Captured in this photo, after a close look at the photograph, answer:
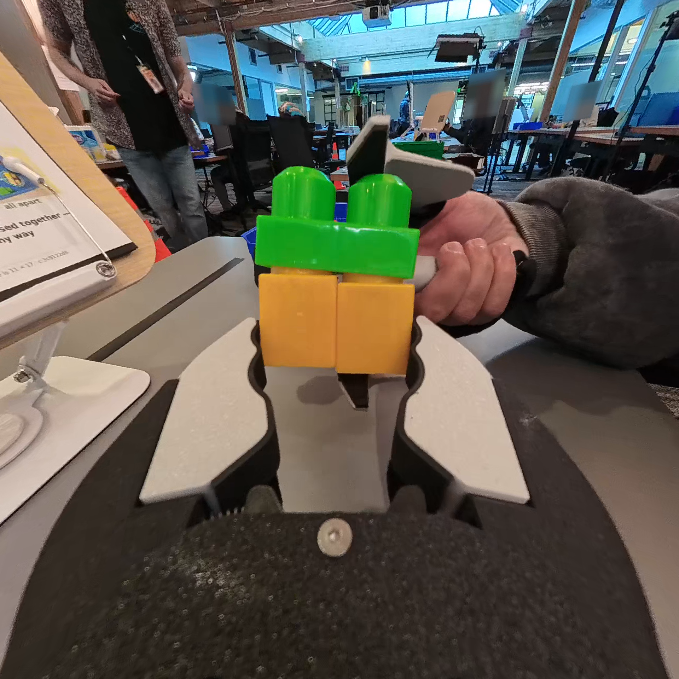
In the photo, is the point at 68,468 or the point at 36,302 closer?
the point at 36,302

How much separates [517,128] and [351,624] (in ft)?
21.495

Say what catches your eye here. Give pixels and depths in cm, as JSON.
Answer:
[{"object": "white stand", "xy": [73, 389], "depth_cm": 29.5}, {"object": "person", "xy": [147, 92], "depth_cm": 148.6}, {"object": "table", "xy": [606, 459], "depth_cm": 21.6}, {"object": "instruction board", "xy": [55, 220], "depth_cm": 21.2}]

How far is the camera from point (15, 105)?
0.216 meters

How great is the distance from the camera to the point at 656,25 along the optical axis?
427.8 cm

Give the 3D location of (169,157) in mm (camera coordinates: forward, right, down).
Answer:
(1738, -1035, -1108)

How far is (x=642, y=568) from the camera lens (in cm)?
16.3

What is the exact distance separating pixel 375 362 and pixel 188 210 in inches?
90.99

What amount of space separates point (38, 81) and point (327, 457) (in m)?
7.692

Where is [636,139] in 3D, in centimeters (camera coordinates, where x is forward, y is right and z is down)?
(204.7, 213.6, -143.7)

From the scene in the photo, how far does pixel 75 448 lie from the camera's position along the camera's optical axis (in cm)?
23.9

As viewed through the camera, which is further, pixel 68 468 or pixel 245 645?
pixel 68 468

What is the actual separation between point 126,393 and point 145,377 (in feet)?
0.078

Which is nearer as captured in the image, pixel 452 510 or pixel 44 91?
pixel 452 510

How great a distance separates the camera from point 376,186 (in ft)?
0.362

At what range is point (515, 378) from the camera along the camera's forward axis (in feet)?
0.949

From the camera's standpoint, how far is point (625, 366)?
0.928 ft

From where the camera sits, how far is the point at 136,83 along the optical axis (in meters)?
1.453
